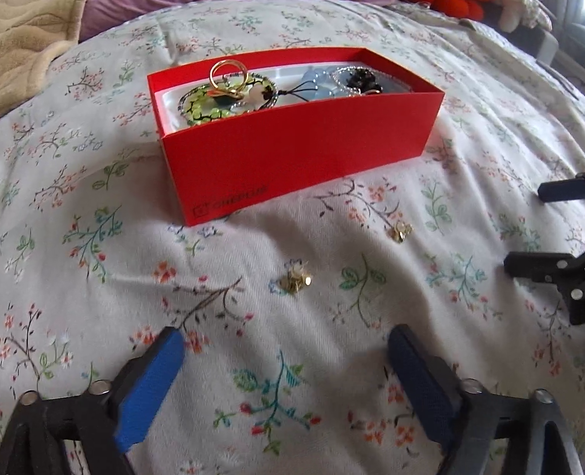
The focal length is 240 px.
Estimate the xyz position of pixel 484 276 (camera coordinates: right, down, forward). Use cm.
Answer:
(11.4, 2.2, 13.8)

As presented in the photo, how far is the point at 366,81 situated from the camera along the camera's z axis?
0.17 meters

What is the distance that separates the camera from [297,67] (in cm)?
18.6

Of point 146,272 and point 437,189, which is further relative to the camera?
point 437,189

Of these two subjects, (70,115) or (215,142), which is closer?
(215,142)

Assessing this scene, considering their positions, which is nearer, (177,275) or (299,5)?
(177,275)

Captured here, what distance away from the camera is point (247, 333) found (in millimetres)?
113

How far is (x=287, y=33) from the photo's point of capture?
315 millimetres

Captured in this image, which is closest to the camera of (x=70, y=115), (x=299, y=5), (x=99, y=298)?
(x=99, y=298)

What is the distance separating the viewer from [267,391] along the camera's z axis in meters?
0.10

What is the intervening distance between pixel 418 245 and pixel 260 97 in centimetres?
12.7

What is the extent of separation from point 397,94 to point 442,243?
91 millimetres

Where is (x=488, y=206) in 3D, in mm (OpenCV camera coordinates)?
(143, -24, 169)

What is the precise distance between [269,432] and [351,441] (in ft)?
0.11

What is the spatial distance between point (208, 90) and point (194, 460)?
195mm

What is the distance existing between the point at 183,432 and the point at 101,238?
0.11m

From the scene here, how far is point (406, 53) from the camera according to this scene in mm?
325

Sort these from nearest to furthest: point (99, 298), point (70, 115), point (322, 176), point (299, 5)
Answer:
point (99, 298), point (322, 176), point (70, 115), point (299, 5)

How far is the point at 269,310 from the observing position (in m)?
0.12

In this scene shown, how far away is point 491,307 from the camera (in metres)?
0.12

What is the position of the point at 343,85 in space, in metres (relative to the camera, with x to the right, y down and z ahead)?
(0.033, -0.097, 0.160)

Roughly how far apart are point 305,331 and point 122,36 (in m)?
0.45

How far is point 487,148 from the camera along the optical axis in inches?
8.10
